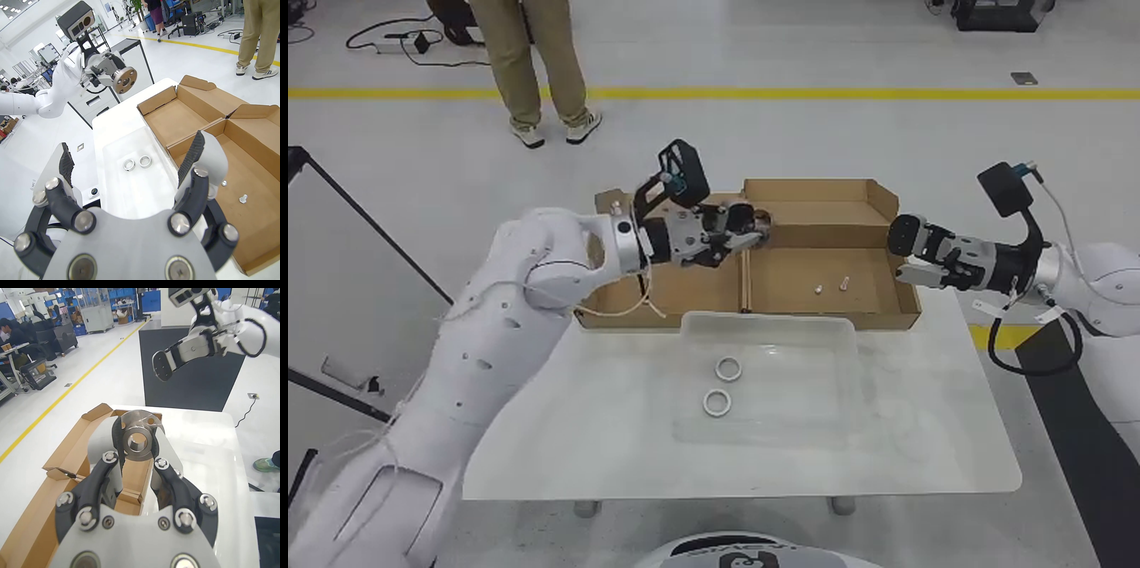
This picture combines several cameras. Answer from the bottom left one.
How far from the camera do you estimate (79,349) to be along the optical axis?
12.936 ft

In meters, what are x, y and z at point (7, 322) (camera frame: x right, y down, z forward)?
(-2.547, -2.034, 2.196)

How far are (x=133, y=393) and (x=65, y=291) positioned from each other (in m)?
6.167

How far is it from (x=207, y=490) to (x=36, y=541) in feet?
1.565

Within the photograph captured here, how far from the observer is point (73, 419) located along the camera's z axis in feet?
5.762

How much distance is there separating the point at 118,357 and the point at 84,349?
1609mm

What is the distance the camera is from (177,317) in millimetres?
866

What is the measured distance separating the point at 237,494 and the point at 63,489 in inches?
19.87

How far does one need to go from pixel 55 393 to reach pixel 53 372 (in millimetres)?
769

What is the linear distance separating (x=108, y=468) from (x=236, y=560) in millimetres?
415

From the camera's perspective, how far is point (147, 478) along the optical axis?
1.250 feet

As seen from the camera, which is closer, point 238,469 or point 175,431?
point 238,469

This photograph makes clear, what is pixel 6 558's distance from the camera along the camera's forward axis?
1.129 ft

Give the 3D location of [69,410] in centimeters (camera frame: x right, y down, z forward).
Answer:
(-103.0, -25.5, 188.7)

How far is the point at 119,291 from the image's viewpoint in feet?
16.867

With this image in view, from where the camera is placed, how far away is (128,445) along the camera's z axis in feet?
0.430

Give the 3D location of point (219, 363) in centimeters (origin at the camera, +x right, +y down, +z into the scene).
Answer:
(57.3, -46.5, 94.2)

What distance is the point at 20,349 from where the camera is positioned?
2.322 metres

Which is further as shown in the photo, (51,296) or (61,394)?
(51,296)

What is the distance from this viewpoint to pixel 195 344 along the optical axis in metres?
0.258

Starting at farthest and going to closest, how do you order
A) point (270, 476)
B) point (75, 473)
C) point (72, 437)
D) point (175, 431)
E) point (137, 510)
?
point (270, 476), point (72, 437), point (175, 431), point (75, 473), point (137, 510)

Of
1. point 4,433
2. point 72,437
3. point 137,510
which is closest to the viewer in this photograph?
point 137,510

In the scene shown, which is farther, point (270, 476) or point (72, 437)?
point (270, 476)
